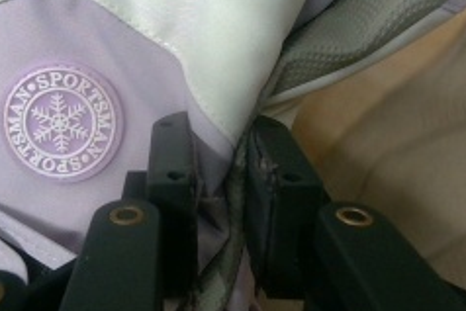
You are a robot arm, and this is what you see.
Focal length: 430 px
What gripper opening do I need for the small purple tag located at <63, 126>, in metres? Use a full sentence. The width across the small purple tag located at <63, 126> works out to 0.030 metres.
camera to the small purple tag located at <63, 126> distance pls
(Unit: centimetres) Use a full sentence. The z-distance from the camera to the small purple tag located at <63, 126> is 11.3 centimetres.
